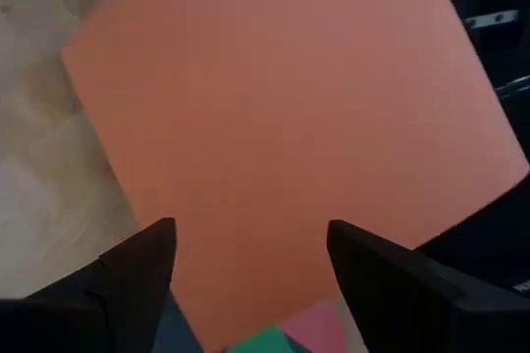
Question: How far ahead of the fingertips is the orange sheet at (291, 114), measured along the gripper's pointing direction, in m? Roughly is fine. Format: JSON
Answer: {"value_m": 0.07}

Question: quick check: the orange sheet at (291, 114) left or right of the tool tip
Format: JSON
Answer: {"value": "right"}

